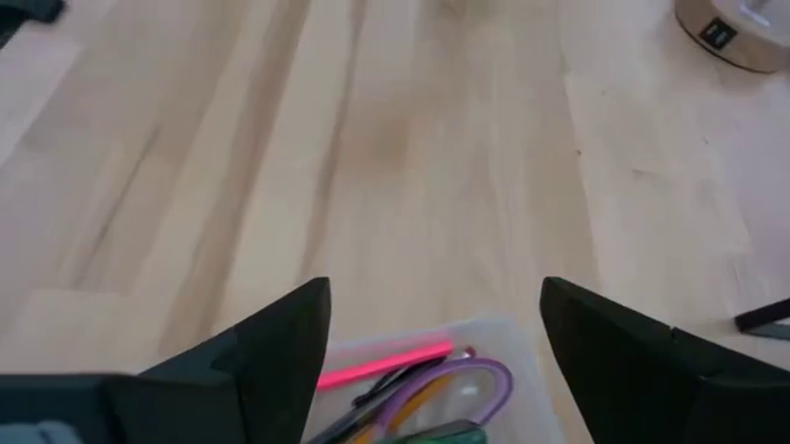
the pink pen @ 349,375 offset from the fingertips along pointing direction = 6.6 centimetres.
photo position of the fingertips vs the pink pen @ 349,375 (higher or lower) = Higher.
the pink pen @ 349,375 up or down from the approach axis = Down.
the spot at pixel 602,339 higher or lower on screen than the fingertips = Lower.
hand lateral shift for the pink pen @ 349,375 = 3.4 centimetres left.
